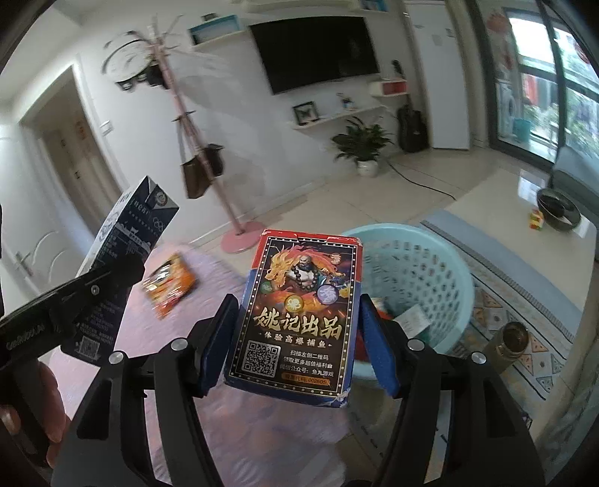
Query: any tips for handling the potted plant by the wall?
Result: Hold it by the pot and keep it upright so the leaves don't get crushed.
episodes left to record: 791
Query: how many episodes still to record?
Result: 791 episodes
Query: What distance separates the card box at column 300, row 311 from the camera, in centimeters? Number only.
Result: 10
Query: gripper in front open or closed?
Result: closed on an object
Query: How far is the basket at column 442, row 259 from me, looking through this camera, in centimeters? Number only.
Result: 32
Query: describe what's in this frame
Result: A living room seen from a gripper camera, with boxes held in grippers, a pink-covered surface, a light blue basket and a TV on the far wall.
